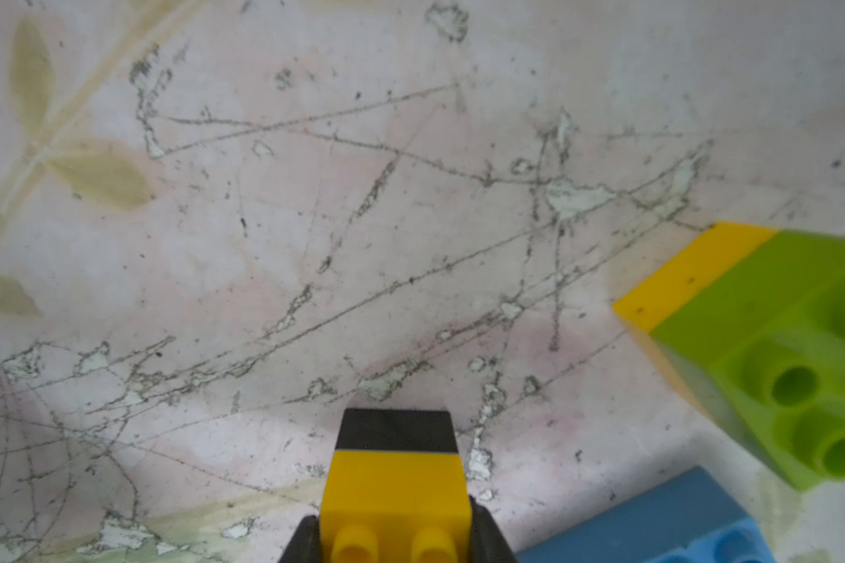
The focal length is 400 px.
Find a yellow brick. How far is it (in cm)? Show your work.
Location: (395, 515)
Endpoints: (322, 546), (467, 550)
Span in the image = √((467 - 322)² + (550 - 546)²) = 145 px
Actual span ≈ 3.0 cm
Distance = focal length × actual span / span in the image = 400 × 3.0 / 145 = 8.3 cm
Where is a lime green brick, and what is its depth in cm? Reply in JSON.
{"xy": [811, 351], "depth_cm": 6.2}
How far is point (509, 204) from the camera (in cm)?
9.6
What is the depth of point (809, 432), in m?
0.065
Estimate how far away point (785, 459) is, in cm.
7.0
